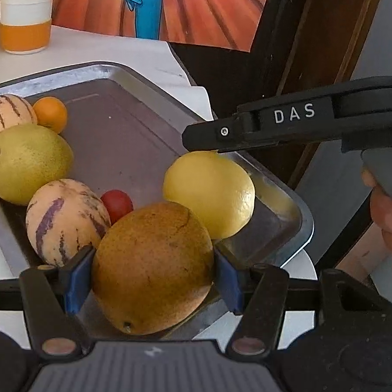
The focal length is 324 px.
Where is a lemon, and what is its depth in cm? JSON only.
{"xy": [210, 195], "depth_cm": 18.5}
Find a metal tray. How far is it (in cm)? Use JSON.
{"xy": [134, 77], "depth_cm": 34.8}
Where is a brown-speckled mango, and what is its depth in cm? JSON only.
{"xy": [154, 267], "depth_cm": 11.5}
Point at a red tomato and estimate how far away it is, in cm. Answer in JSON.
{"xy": [117, 204], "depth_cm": 20.2}
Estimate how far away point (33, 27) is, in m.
0.39
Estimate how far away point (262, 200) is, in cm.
24.6
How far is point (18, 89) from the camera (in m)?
0.31
